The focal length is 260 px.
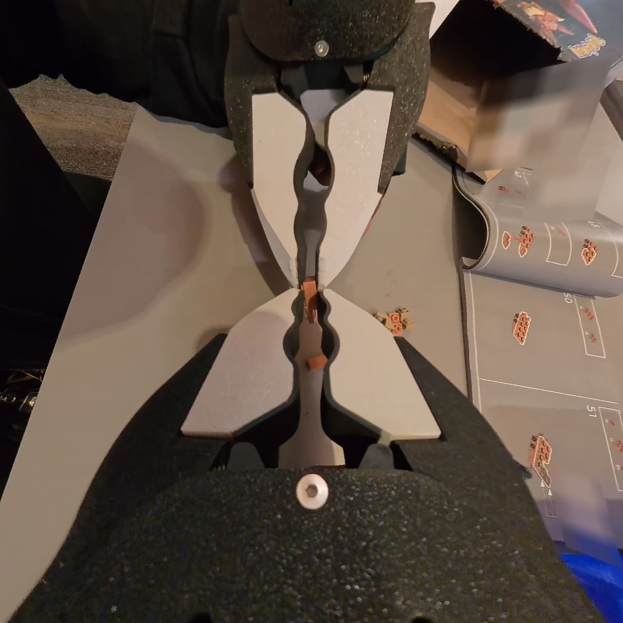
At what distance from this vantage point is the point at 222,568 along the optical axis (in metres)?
0.04

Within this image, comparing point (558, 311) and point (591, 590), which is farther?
point (558, 311)

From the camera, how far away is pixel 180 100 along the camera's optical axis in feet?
0.74

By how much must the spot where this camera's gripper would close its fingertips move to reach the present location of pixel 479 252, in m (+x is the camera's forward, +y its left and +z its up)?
(0.093, -0.153, 0.044)

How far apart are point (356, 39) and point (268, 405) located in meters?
0.14

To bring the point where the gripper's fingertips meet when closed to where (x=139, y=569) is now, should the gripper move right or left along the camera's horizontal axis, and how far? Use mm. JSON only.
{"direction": "left", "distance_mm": 26}

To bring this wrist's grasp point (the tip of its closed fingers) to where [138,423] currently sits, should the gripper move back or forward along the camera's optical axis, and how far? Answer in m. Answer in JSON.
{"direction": "back", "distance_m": 0.079}

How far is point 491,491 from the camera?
5.4cm

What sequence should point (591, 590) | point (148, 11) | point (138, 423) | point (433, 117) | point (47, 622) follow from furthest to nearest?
point (433, 117)
point (148, 11)
point (591, 590)
point (138, 423)
point (47, 622)

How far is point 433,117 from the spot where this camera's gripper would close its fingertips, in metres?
0.29

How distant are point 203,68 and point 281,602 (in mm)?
299

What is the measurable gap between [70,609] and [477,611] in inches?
2.27

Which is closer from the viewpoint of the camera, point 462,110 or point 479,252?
point 479,252

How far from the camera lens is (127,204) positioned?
204mm

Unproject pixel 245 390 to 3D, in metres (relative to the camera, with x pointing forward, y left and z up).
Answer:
(0.074, 0.019, -0.022)

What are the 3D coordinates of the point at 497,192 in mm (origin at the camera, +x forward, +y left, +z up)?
(256, -183, 116)

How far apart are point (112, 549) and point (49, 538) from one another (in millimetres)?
155

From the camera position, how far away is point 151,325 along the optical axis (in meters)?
0.17

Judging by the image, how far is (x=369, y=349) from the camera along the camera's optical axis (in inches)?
3.52

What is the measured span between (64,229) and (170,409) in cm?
20.6

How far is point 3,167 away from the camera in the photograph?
157 millimetres

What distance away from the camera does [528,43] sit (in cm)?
33.5

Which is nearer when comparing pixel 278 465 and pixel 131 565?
pixel 131 565

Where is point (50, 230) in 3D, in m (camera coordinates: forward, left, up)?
(0.180, 0.180, 0.056)

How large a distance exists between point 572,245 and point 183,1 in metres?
0.34

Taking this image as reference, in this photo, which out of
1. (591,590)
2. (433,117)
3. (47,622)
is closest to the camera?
(47,622)

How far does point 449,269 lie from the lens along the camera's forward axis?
22.7 cm
